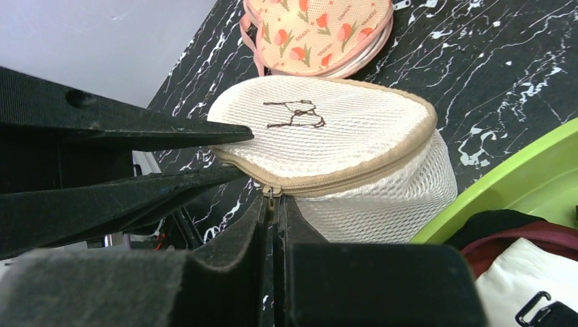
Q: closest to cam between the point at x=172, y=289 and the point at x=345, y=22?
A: The point at x=172, y=289.
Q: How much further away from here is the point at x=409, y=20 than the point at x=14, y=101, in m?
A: 0.255 metres.
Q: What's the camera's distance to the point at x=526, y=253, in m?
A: 0.193 metres.
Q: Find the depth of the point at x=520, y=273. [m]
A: 0.195 metres.
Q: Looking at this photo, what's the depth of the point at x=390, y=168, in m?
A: 0.167 metres.
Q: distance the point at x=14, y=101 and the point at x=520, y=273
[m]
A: 0.283 metres.
